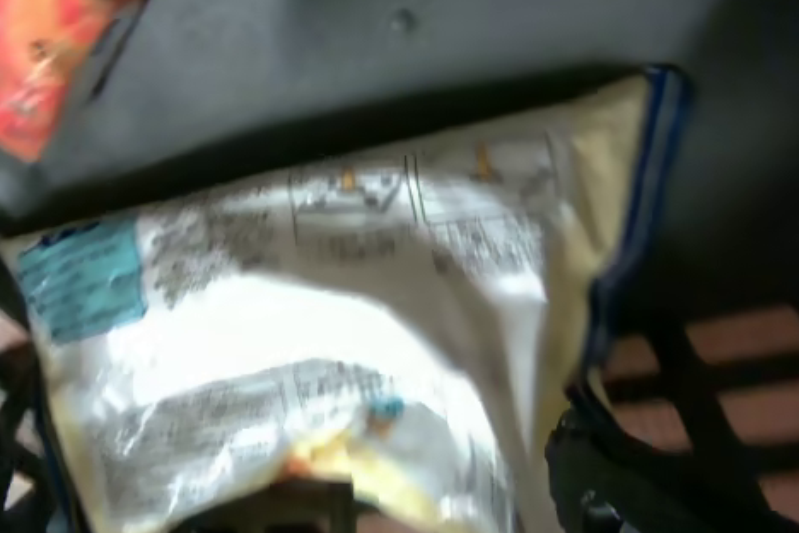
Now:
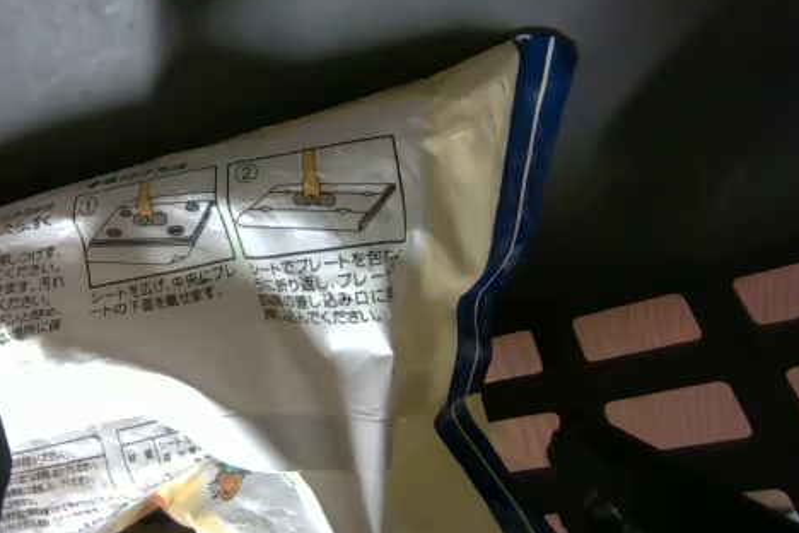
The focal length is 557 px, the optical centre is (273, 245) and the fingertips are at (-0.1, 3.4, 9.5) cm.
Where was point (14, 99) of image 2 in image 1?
[243, 106]
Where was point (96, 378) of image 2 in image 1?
[302, 303]
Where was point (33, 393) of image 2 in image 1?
[244, 322]
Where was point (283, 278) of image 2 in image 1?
[457, 238]
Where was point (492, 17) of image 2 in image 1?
[625, 53]
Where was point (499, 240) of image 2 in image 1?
[628, 229]
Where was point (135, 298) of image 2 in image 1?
[333, 250]
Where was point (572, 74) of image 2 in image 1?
[692, 101]
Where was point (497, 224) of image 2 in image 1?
[627, 215]
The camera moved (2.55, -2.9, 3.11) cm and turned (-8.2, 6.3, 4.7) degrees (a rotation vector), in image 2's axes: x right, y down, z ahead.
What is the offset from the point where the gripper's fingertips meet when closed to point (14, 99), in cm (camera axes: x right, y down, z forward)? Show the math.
Same point in image 1: (243, 106)
Lens distortion: small
With the camera's turn undone = (243, 106) rotated by (8.2, -6.3, -4.7) degrees = (162, 21)
Disparity in x = 162 - 14 = 148 px
Pixels from centre = 162 - 273 = -111 px
Depth = (focal length · move right - pixels from centre · move ahead) / disparity = (557 · 2.55 - (-111) · 3.11) / 148 = (1420.35 - (-345.21)) / 148 = 1765.56 / 148 = 11.9 cm
Right of the camera = (x - centre x) · depth / focal length = (14 - 273) · 11.9 / 557 = -5.5 cm
Down from the camera = (y - centre y) · depth / focal length = (99 - 245) · 11.9 / 557 = -3.1 cm
From the fingertips = (right, down, depth) - fingertips = (-5.5, -3.1, 11.9) - (-0.1, 3.4, 9.5) = (-5.4, -6.5, 2.4) cm
Between the fingers? no
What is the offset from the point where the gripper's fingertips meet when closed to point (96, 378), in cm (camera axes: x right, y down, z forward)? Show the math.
Same point in image 1: (302, 303)
Lens distortion: small
With the camera's turn undone = (302, 303) rotated by (8.2, -6.3, -4.7) degrees = (242, 223)
Disparity in y = 223 - 378 = -155 px
Pixels from centre = 223 - 245 = -22 px
Depth = (focal length · move down - pixels from centre · move ahead) / disparity = (557 · (-2.9) - (-22) · 3.11) / (-155) = (-1615.3 - (-68.42)) / (-155) = -1546.88 / (-155) = 10.0 cm
Right of the camera = (x - centre x) · depth / focal length = (96 - 273) · 10.0 / 557 = -3.2 cm
Down from the camera = (y - centre y) · depth / focal length = (378 - 245) · 10.0 / 557 = 2.4 cm
From the fingertips = (right, down, depth) - fingertips = (-3.2, 2.4, 10.0) - (-0.1, 3.4, 9.5) = (-3.1, -1.0, 0.5) cm
Between the fingers? maybe
